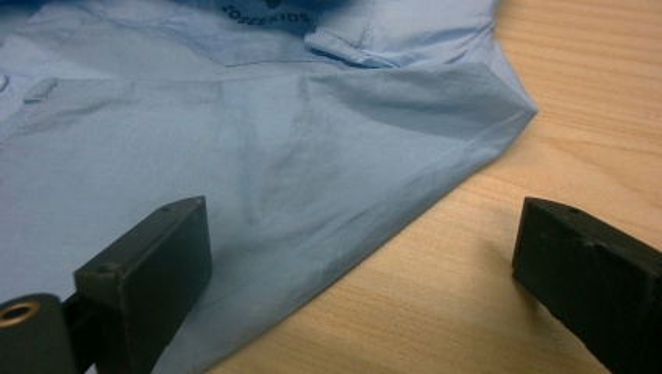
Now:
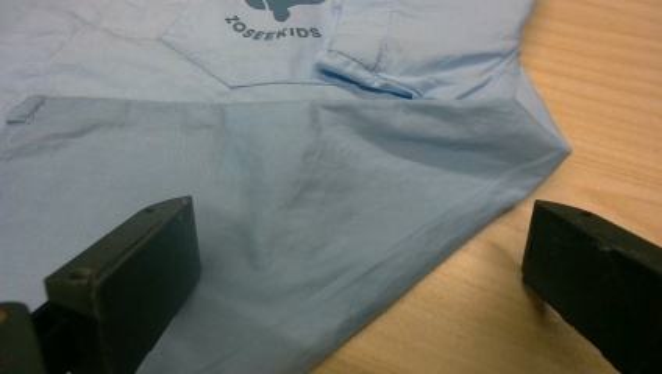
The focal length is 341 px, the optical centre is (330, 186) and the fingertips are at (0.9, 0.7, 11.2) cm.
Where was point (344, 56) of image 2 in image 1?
[330, 35]
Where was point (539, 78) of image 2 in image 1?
[503, 45]
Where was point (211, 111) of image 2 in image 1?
[209, 87]
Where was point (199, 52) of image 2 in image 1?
[197, 37]
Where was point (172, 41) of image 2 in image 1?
[173, 28]
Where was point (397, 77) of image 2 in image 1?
[379, 53]
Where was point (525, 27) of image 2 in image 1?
[499, 4]
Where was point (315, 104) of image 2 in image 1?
[304, 76]
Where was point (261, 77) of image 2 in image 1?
[254, 56]
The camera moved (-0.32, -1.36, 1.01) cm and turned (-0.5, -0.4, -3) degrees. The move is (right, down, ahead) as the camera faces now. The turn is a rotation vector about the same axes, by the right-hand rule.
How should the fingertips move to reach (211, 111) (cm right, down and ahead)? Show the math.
Match in image 1: (209, 87)
Lens distortion: small
Corrected for the turn = (209, 87) rotated by (0.5, 0.4, 3) degrees = (217, 78)
Disparity in y = 78 − 111 = -33 px
Pixels from centre = 78 − 186 = -108 px
Depth = (focal length × move down − pixels from centre × move ahead) / disparity = (341 × (-1.36) − (-108) × 1.01) / (-33) = (-463.76 − (-109.08)) / (-33) = -354.68 / (-33) = 10.7 cm
Right of the camera = (x − centre x) × depth / focal length = (211 − 330) × 10.7 / 341 = -3.7 cm
Down from the camera = (y − centre y) × depth / focal length = (111 − 186) × 10.7 / 341 = -2.4 cm
Offset = (right, down, depth) − fingertips = (-3.7, -2.4, 10.7) − (0.9, 0.7, 11.2) = (-4.6, -3.1, -0.5) cm
Between the fingers? no
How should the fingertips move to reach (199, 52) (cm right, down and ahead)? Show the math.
Match in image 1: (197, 37)
Lens distortion: small
Corrected for the turn = (197, 37) rotated by (0.5, 0.4, 3) degrees = (207, 27)
Disparity in y = 27 − 52 = -25 px
Pixels from centre = 27 − 186 = -159 px
Depth = (focal length × move down − pixels from centre × move ahead) / disparity = (341 × (-1.36) − (-159) × 1.01) / (-25) = (-463.76 − (-160.59)) / (-25) = -303.17 / (-25) = 12.1 cm
Right of the camera = (x − centre x) × depth / focal length = (199 − 330) × 12.1 / 341 = -4.6 cm
Down from the camera = (y − centre y) × depth / focal length = (52 − 186) × 12.1 / 341 = -4.8 cm
Offset = (right, down, depth) − fingertips = (-4.6, -4.8, 12.1) − (0.9, 0.7, 11.2) = (-5.5, -5.5, 0.9) cm
Between the fingers? no
